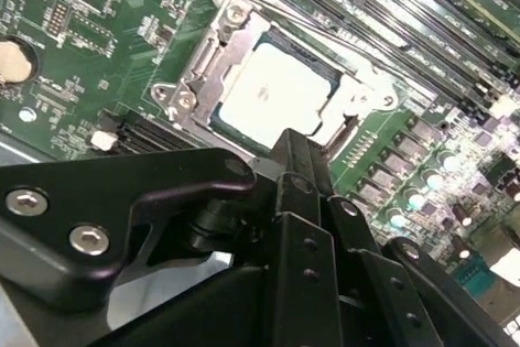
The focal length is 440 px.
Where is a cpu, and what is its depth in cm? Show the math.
Position in the image: (274, 94)
Opposite edges: (238, 75), (316, 129)
Size in the image = √((316 − 238)² + (129 − 75)²) = 95 px
Actual size ≈ 4.5 cm
Distance from the camera = focal length × actual size ÷ size in the image = 440 × 4.5 ÷ 95 = 20.8 cm
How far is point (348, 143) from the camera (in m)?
0.223
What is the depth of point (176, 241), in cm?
10.9
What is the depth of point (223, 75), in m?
0.201
